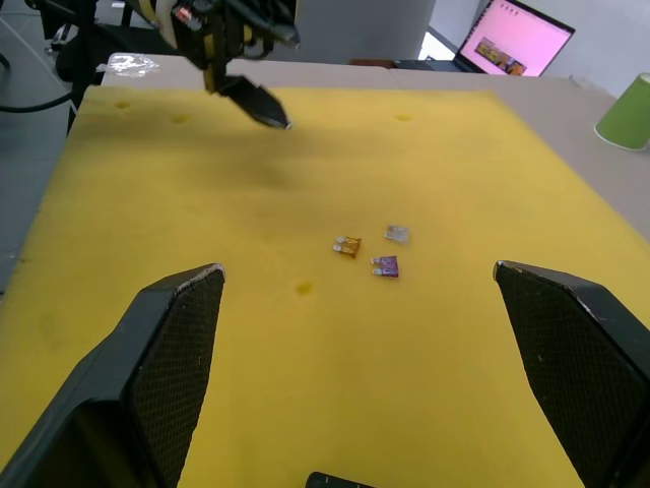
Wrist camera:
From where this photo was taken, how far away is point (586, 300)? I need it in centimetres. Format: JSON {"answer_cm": 7.1}
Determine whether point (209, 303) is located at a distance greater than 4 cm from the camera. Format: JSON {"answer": true}
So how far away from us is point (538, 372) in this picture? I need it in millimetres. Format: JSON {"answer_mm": 84}
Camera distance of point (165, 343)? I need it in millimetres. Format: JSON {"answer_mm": 66}
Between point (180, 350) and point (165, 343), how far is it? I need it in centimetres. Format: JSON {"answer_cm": 0.7}
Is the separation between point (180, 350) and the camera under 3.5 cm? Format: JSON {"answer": false}
